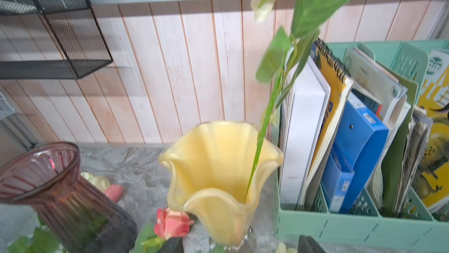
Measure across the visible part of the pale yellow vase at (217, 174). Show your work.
True size ≈ 13.9 cm
Opposite edges: (190, 212), (253, 126)
Apparent size = sqrt((253 - 190)^2 + (212 - 126)^2) = 107 px
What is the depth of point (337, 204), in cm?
31.5
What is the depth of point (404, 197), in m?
0.315
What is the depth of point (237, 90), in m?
0.521
